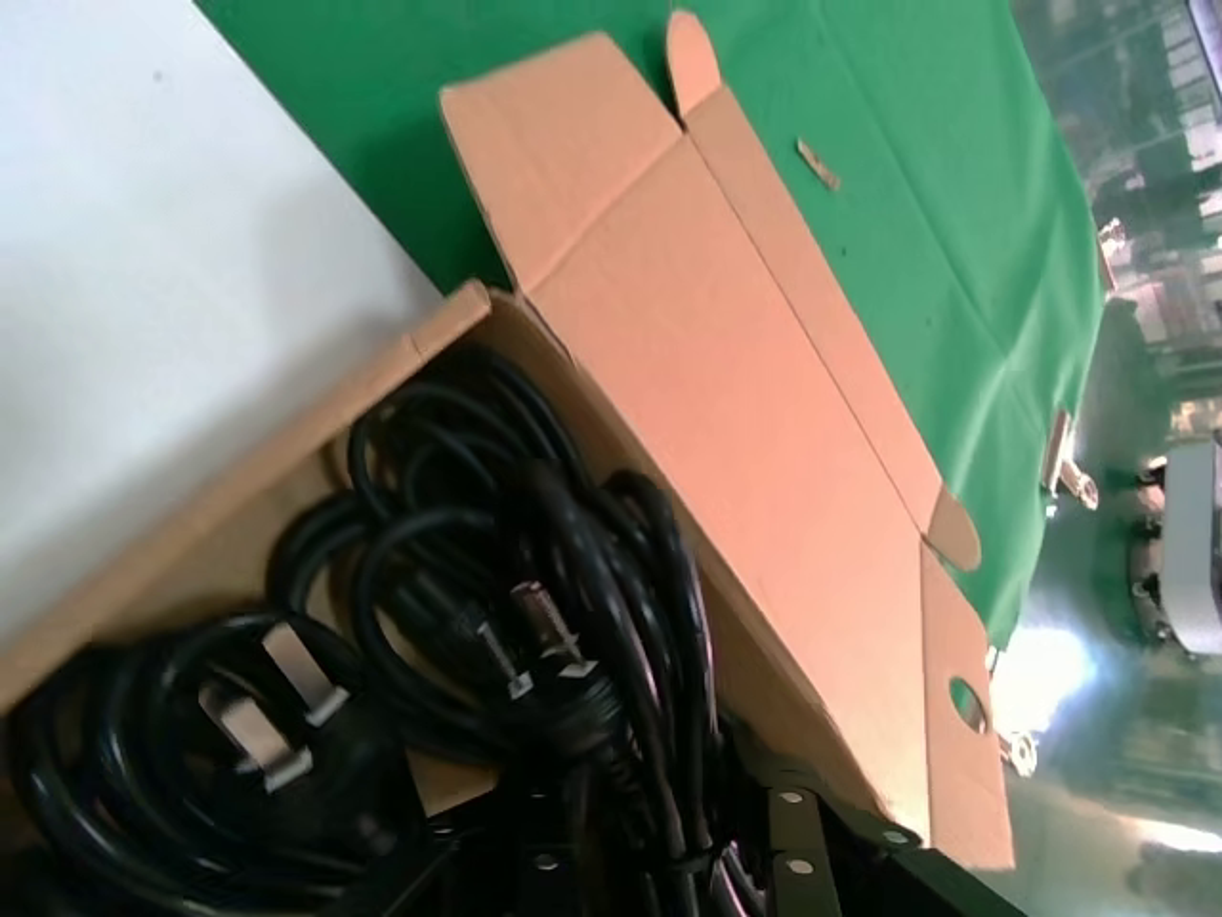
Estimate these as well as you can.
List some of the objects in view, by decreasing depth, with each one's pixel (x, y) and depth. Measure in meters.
1. green tablecloth: [919, 144], 0.455 m
2. open cardboard box: [676, 308], 0.243 m
3. white board: [184, 272], 0.177 m

